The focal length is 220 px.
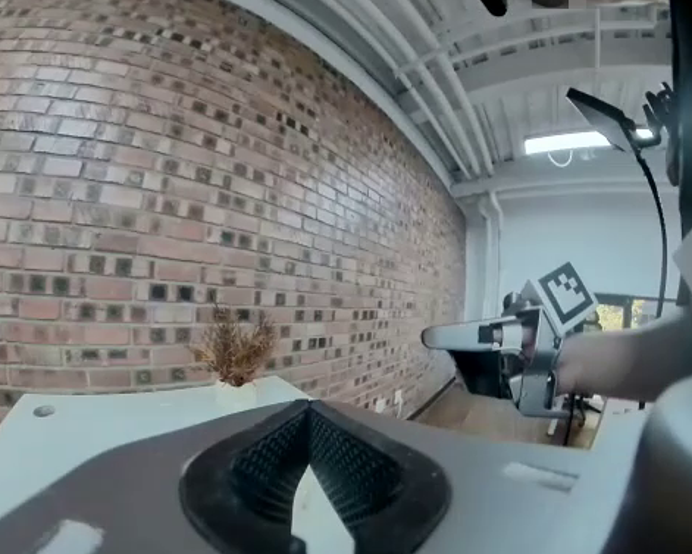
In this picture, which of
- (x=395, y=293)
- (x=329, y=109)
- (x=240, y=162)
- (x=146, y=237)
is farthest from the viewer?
(x=395, y=293)

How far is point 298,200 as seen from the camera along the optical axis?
0.840 m

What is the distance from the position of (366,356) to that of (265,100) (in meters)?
1.302

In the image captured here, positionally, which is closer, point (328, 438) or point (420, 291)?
point (328, 438)

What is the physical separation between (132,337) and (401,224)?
1534 mm

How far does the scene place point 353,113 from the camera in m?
1.140

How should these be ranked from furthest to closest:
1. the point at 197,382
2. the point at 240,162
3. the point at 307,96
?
the point at 307,96 > the point at 240,162 > the point at 197,382

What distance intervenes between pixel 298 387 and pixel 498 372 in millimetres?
782

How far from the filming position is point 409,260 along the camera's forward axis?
158.0 cm

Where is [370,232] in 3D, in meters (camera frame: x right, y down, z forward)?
(0.138, -0.240, 1.216)

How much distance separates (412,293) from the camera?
1622mm

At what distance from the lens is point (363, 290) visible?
1158 mm

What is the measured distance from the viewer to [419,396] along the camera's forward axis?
186.3 cm

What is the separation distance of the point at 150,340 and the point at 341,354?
807mm

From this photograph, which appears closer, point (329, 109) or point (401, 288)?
point (329, 109)

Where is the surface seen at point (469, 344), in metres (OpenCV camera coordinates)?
(0.130, 0.067, 0.216)

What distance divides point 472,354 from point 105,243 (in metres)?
0.769

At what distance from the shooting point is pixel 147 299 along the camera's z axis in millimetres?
437

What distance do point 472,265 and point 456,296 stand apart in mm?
742

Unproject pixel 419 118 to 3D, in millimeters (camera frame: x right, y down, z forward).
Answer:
(691, -1408, 1776)

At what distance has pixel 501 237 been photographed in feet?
8.764

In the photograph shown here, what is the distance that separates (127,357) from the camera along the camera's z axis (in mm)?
380
